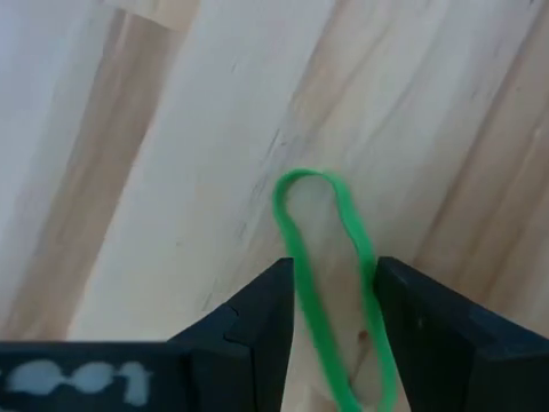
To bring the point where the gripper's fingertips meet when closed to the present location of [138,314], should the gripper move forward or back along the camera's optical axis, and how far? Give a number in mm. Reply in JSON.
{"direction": "forward", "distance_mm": 25}

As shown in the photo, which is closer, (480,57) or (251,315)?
(251,315)

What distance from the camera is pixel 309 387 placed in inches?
4.46

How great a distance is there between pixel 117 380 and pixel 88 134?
4.71 inches

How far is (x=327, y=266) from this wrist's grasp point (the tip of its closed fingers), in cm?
0.5

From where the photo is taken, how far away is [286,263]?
0.10 m

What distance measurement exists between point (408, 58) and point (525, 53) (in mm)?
30

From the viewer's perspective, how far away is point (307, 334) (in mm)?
113

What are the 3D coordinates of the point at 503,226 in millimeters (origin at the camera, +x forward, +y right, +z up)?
(94, 62, -5)

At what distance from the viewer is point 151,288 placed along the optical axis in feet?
0.43

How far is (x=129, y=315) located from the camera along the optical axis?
134 millimetres

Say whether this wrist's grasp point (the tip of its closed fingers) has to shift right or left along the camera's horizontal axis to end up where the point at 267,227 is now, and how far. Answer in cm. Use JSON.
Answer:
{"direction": "left", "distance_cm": 2.2}

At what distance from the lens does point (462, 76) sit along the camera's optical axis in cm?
9.7

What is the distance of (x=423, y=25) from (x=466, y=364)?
8.7cm

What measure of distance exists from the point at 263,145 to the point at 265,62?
26mm

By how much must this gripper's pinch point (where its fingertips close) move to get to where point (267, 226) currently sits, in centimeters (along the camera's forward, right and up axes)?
(0.8, -2.2, 1.4)

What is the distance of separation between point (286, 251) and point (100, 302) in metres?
0.07

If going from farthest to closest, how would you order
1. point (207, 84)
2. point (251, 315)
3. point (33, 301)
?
point (33, 301)
point (207, 84)
point (251, 315)

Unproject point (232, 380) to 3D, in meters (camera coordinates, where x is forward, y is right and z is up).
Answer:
(0.046, -0.005, -0.021)

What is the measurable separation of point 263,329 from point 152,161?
3.28 inches

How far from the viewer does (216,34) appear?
0.12m

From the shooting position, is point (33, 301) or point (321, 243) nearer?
point (321, 243)

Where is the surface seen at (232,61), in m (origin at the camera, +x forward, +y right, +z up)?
(0.118, -0.013, 0.046)

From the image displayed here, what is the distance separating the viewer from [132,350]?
37mm

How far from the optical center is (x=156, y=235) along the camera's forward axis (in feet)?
0.42

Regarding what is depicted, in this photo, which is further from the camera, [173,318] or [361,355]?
[173,318]

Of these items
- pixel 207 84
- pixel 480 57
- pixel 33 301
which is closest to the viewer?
pixel 480 57
